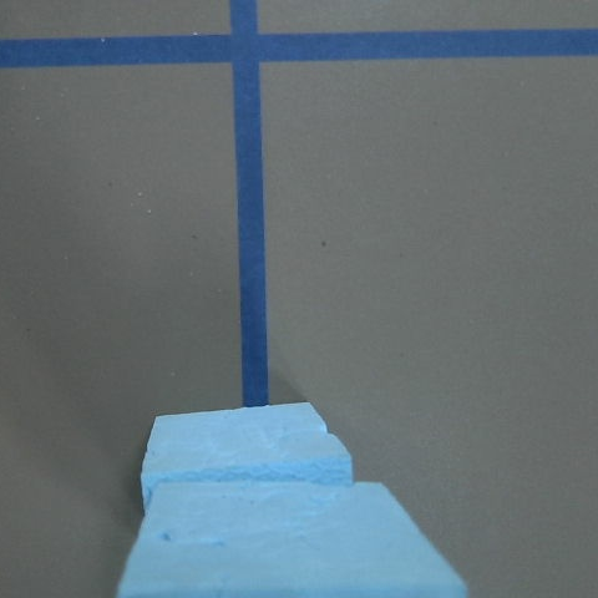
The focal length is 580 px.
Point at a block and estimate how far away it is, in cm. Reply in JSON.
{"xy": [226, 538], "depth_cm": 12.5}
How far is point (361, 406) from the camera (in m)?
0.22
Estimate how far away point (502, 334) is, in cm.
22.5
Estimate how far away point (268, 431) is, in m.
0.19
